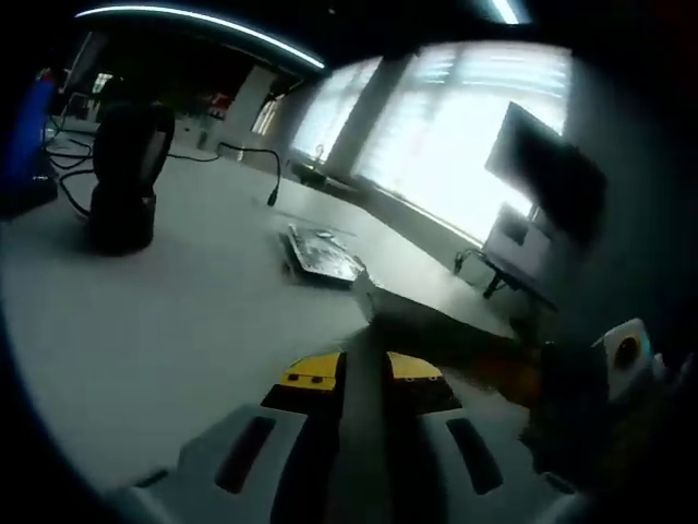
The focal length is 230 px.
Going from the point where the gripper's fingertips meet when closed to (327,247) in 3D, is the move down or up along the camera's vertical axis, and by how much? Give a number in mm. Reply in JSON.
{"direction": "up", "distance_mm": 65}

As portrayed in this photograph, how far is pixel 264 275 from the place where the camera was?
26.6cm

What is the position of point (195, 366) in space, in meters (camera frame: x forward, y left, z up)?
(0.110, 0.104, -0.072)

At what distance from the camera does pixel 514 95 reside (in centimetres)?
105.7

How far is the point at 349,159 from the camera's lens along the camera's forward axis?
2345 millimetres

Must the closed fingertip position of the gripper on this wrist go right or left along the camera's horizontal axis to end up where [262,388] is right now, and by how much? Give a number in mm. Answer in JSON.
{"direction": "left", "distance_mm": 59}

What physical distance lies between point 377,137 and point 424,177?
80.2 centimetres

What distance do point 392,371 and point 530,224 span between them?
95.6 centimetres

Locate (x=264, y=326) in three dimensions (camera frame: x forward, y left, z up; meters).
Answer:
(0.185, 0.080, -0.063)

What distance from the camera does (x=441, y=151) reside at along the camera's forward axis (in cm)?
153.8

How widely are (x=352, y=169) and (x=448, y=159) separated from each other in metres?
1.085

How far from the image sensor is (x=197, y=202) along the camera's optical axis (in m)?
0.359

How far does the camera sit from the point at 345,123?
2536 millimetres

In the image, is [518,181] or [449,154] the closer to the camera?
[518,181]

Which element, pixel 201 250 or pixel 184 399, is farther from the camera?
pixel 201 250

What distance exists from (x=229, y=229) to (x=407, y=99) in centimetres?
223.3

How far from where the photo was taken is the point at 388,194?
1.865m

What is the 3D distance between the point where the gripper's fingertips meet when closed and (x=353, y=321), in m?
0.138

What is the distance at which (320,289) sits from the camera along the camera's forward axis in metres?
0.296

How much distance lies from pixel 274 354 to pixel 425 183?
66.43 inches

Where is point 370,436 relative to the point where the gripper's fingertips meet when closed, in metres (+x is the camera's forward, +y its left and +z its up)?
(-0.003, -0.012, -0.073)

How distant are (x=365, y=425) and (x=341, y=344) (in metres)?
0.090

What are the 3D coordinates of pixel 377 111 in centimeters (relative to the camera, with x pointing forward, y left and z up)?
(212.9, -23.8, 154.4)

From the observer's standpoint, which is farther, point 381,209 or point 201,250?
point 381,209

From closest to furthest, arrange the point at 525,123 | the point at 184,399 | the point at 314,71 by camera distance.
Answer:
the point at 184,399
the point at 525,123
the point at 314,71

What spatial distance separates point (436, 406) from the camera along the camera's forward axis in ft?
0.219

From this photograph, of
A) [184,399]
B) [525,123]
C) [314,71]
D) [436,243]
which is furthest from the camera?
[314,71]
